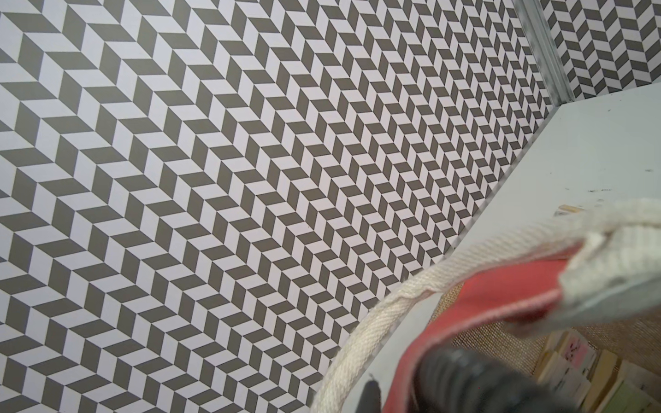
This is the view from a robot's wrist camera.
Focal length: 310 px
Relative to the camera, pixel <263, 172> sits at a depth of 44.3cm.
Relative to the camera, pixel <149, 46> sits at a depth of 38.4cm.
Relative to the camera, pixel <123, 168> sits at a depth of 38.3cm.
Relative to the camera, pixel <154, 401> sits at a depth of 40.9cm.
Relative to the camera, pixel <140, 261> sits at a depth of 39.5cm.
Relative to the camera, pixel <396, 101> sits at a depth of 51.6cm.
